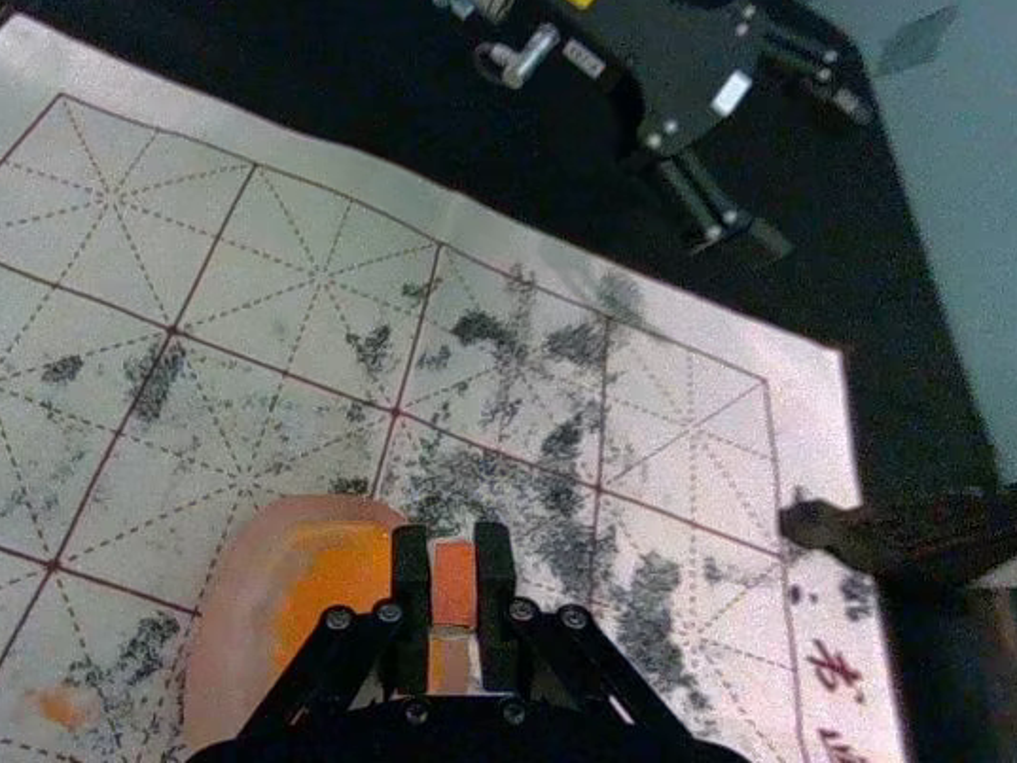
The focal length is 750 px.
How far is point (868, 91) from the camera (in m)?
0.642
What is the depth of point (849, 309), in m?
0.462
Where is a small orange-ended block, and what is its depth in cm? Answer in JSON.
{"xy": [453, 582], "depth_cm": 15.4}
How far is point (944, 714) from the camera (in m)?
0.326
